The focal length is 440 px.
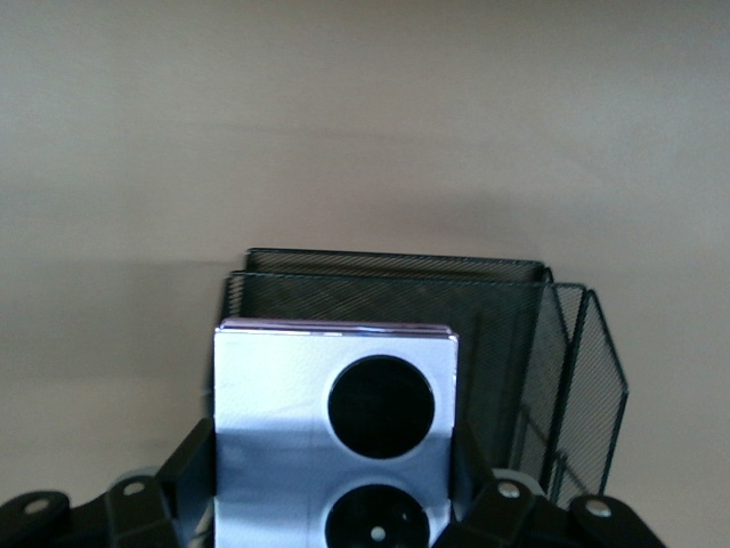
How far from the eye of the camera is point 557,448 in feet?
1.10

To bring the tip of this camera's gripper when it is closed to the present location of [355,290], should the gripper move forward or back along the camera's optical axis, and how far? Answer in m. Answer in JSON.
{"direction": "forward", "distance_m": 0.186}

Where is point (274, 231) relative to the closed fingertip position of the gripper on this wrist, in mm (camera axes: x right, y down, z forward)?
(-59, -93, 169)

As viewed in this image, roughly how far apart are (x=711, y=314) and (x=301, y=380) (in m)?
0.43

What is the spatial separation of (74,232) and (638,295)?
0.46 m

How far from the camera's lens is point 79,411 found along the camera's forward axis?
35.1 cm

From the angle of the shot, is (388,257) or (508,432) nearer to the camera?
(388,257)

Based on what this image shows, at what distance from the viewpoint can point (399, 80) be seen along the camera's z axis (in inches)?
12.42

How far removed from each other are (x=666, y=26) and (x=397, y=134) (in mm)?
219

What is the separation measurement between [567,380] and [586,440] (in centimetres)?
4.1

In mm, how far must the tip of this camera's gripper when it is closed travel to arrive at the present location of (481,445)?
283

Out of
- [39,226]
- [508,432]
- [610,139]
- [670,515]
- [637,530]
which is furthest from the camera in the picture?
[670,515]

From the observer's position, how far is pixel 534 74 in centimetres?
32.6

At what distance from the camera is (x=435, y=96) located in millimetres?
322

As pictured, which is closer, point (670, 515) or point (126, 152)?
point (126, 152)

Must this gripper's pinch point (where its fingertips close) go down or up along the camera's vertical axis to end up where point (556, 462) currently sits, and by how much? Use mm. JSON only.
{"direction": "down", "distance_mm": 84}

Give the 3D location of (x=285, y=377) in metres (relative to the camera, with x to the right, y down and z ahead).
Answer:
(-0.025, 0.031, 0.137)

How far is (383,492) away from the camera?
135 mm

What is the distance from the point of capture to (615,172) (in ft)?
1.16

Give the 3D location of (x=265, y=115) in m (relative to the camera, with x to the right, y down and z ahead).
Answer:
(-0.072, -0.113, 0.310)

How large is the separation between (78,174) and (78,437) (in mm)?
212

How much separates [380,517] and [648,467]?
0.43m

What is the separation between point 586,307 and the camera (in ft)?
0.99

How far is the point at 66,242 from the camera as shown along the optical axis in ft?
1.04

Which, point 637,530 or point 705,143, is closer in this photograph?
point 637,530

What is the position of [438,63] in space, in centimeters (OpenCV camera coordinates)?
(5.1, -15.3, 31.6)

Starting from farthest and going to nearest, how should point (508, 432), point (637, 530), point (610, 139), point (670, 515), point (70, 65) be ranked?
point (670, 515) > point (508, 432) > point (610, 139) > point (70, 65) > point (637, 530)
